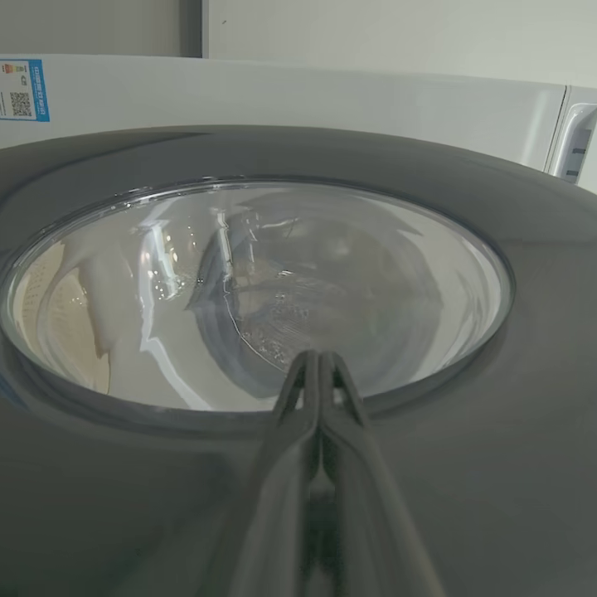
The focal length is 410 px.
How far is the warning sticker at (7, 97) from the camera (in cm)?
42.4
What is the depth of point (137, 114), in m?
0.426
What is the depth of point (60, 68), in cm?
41.6
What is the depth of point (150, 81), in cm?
41.7
